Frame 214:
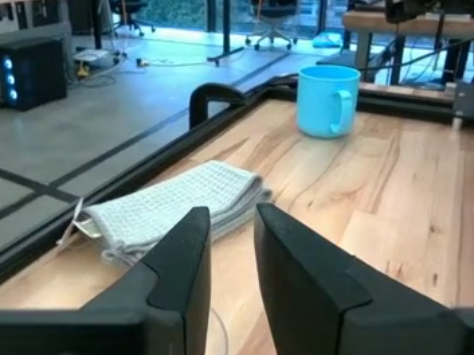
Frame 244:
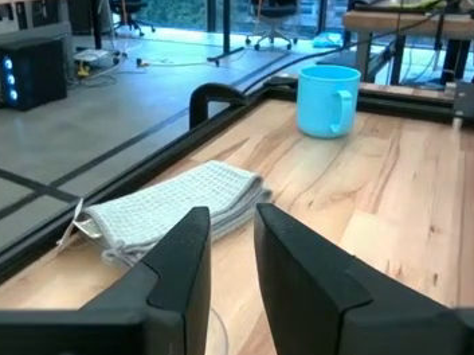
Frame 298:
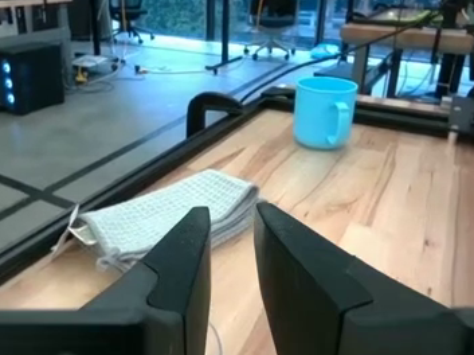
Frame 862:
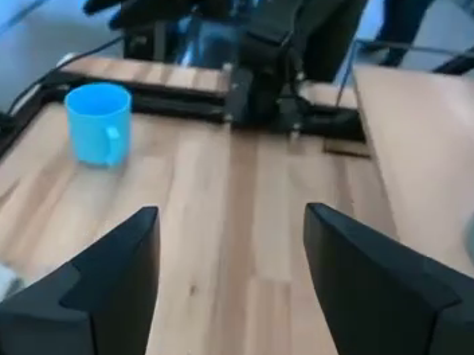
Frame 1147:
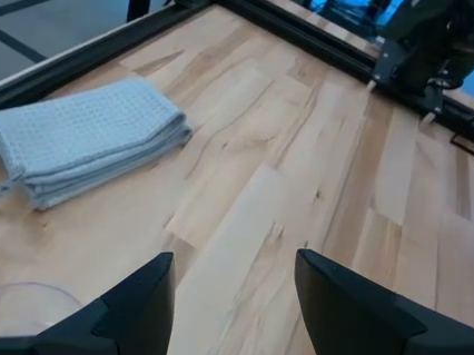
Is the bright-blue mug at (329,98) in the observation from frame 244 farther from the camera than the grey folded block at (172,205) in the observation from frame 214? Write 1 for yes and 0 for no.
1
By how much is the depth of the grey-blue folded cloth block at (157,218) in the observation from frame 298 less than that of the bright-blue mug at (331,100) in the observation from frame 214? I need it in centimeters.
17.2 cm
